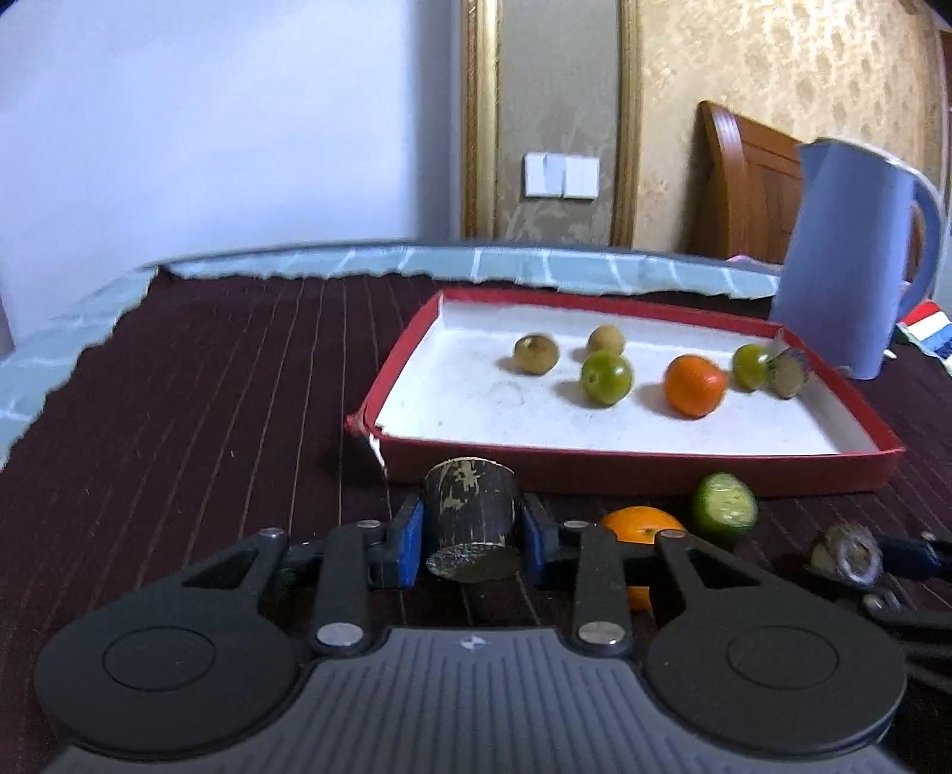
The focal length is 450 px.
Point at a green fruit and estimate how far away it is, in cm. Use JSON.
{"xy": [606, 380], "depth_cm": 26.2}
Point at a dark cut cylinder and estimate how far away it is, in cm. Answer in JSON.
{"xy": [470, 495], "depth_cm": 13.5}
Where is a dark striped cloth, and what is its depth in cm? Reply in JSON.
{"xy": [190, 433], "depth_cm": 24.5}
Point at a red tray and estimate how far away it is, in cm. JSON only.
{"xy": [447, 393], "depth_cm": 28.3}
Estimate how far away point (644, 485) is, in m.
0.20
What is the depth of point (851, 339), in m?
0.31
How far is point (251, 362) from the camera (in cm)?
32.7
